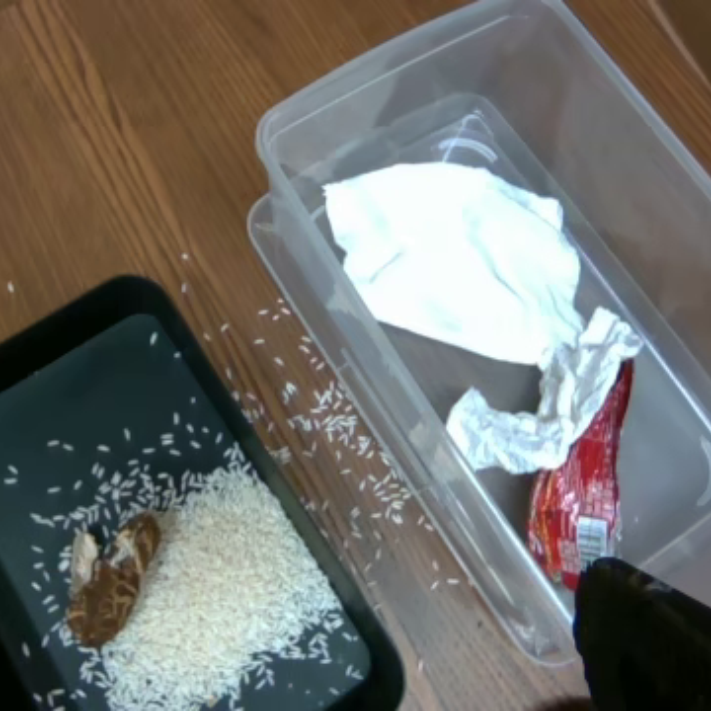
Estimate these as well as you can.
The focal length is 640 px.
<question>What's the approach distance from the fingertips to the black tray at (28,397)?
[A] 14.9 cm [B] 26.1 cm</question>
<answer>[B] 26.1 cm</answer>
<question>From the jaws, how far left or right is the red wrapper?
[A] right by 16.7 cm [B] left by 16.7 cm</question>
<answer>[A] right by 16.7 cm</answer>
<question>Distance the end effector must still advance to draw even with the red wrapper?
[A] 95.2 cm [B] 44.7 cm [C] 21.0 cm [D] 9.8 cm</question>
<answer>[C] 21.0 cm</answer>
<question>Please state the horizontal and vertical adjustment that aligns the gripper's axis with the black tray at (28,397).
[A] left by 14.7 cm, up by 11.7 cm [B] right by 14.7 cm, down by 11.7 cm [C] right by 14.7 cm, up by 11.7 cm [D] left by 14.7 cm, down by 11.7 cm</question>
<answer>[D] left by 14.7 cm, down by 11.7 cm</answer>
